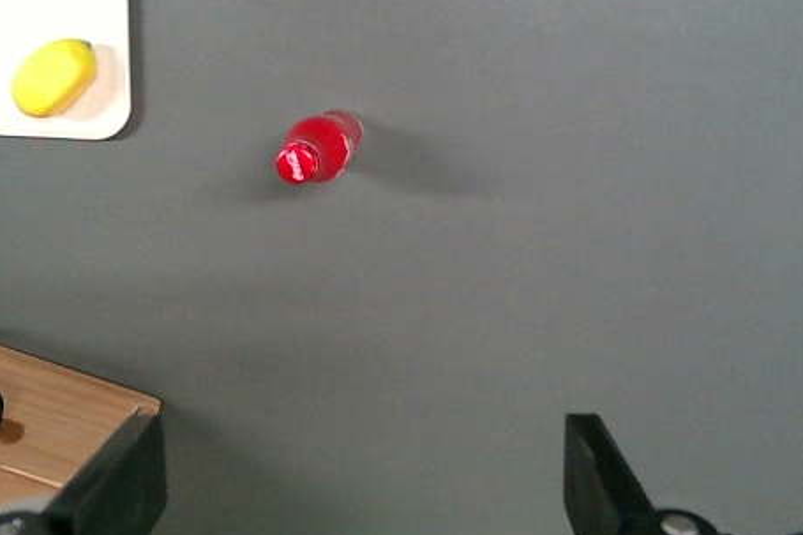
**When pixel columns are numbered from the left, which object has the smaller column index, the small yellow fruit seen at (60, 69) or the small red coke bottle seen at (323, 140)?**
the small yellow fruit

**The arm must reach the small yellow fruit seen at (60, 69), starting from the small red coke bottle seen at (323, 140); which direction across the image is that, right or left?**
left

